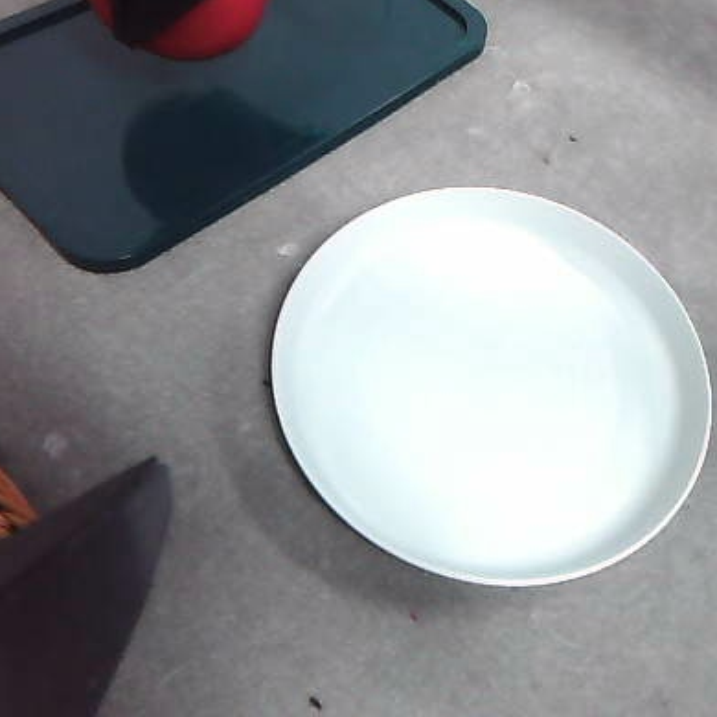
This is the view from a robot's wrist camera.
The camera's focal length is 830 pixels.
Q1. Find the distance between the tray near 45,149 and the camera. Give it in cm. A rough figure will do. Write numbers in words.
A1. Thirty-nine centimetres

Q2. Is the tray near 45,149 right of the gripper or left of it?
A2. Left

